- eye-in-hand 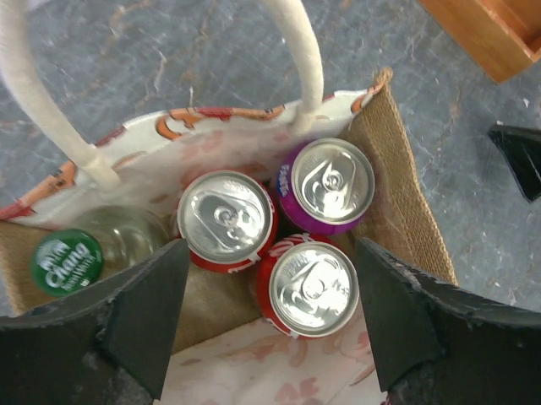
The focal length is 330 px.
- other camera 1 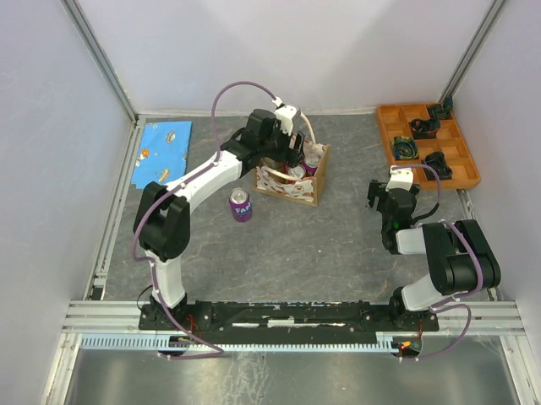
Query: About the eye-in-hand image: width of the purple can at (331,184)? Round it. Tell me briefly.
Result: To grasp the purple can at (331,184), the gripper must open about 6 cm.
